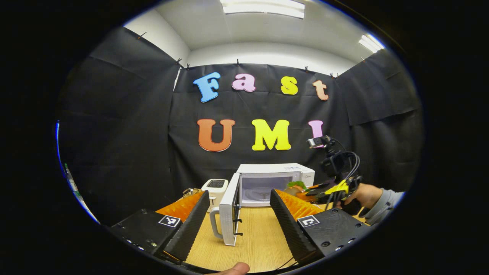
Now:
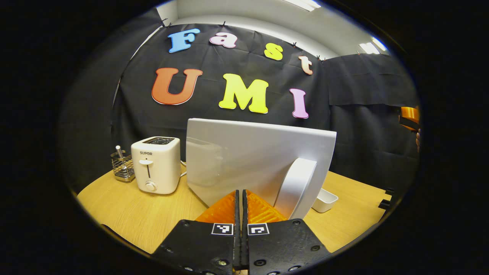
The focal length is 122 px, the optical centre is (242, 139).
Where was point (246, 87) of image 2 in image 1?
[271, 129]
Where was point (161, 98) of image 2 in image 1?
[207, 146]
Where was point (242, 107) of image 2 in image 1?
[270, 148]
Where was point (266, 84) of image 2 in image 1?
[287, 122]
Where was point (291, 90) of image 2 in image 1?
[309, 123]
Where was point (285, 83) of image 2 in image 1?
[304, 117]
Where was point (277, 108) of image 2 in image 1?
[298, 143]
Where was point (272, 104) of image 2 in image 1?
[294, 140]
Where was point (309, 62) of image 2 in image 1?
[324, 86]
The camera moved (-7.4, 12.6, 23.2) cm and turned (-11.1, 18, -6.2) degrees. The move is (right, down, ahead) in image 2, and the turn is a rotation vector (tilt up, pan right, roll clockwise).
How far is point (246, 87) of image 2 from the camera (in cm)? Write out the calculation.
Match in image 1: (271, 129)
Lens distortion: too large to triangulate
Depth ≈ 78.7 cm
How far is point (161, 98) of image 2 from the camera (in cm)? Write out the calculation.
Match in image 1: (207, 146)
Lens distortion: too large to triangulate
Depth ≈ 59.7 cm
